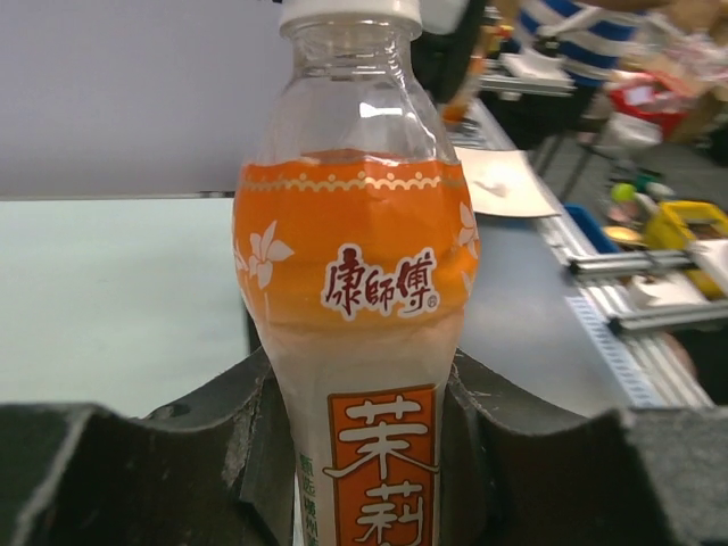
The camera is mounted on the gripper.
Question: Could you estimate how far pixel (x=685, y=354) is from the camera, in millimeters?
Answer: It's 704 mm away.

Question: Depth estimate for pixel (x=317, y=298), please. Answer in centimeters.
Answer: Roughly 8.5 cm.

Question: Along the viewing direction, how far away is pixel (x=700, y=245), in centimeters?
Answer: I'd say 80.8 cm.

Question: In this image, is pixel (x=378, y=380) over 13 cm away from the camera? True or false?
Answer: False

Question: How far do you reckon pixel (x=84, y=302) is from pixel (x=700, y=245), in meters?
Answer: About 1.001 m apart.

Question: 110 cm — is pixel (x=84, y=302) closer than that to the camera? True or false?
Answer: True

